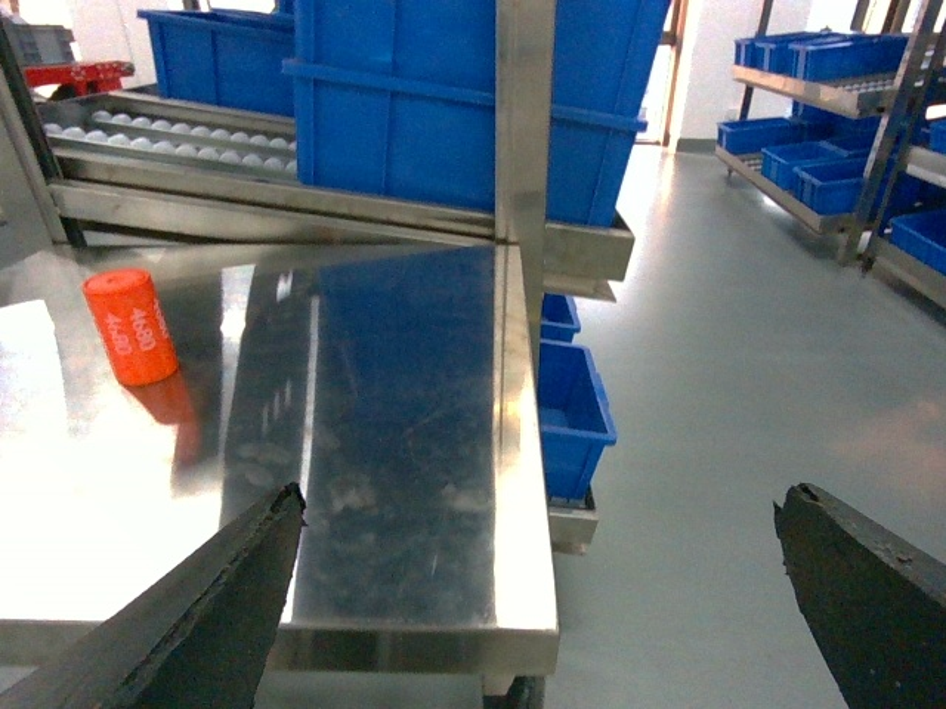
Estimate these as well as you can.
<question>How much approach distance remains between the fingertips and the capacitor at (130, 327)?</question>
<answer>32 cm</answer>
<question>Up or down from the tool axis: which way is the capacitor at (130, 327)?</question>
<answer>down</answer>
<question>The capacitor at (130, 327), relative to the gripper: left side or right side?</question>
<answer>left</answer>
